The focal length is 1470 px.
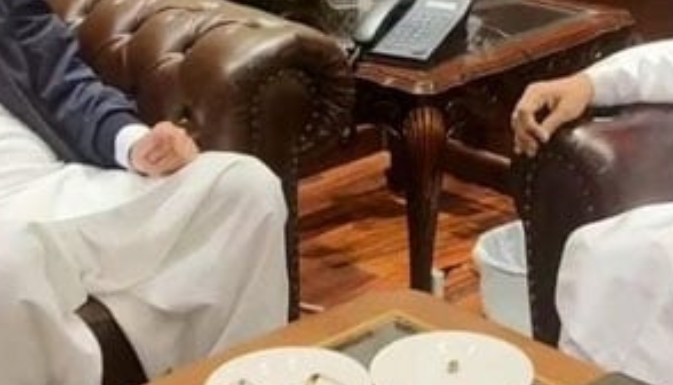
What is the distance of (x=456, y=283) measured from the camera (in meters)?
3.22

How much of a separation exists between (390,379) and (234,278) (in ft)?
1.97

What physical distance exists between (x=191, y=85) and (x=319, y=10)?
0.54 meters

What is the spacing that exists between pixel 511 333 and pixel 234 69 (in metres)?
0.73

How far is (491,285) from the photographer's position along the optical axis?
9.23 feet

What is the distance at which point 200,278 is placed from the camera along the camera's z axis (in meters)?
2.19

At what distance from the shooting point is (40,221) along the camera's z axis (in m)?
2.17

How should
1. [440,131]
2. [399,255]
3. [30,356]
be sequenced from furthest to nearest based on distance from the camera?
[399,255]
[440,131]
[30,356]

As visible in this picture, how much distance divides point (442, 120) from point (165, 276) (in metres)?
0.66

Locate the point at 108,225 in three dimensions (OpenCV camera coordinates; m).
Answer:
(-0.33, 0.05, 2.19)

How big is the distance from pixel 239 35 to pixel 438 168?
19.7 inches

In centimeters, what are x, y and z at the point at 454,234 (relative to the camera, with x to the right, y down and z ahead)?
(28, 10, 347)

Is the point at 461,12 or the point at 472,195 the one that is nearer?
the point at 461,12

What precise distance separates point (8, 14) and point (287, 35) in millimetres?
459

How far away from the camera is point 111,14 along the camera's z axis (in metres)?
2.60

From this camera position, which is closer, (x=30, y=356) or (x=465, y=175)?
(x=30, y=356)

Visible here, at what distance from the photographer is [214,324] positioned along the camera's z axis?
2.23m

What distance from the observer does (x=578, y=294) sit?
2.22 m

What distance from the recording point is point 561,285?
226 cm

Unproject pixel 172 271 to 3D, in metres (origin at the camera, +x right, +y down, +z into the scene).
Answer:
(-0.24, 0.11, 2.19)

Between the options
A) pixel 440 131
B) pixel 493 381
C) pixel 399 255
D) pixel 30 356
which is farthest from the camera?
pixel 399 255

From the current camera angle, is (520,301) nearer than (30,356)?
No

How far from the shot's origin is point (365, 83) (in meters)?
2.63
